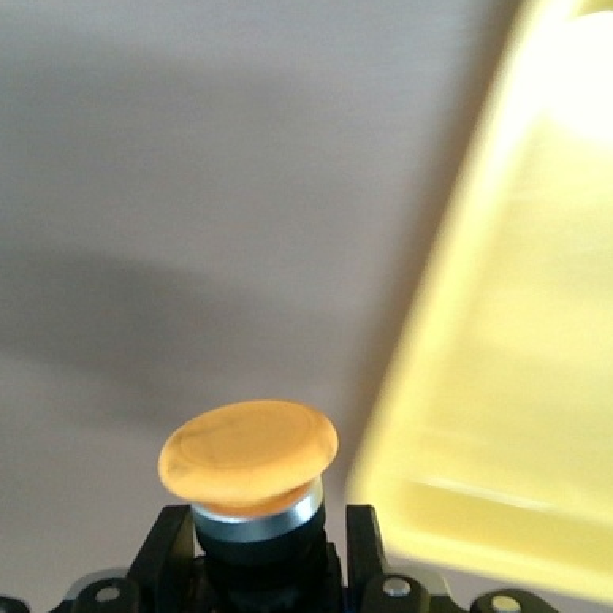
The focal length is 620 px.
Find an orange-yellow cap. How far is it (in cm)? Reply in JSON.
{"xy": [249, 456], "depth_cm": 12.8}
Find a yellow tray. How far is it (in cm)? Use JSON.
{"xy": [591, 430], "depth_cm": 29.0}
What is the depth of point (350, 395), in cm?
28.4
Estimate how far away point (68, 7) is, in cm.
22.8
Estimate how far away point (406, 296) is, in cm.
26.7
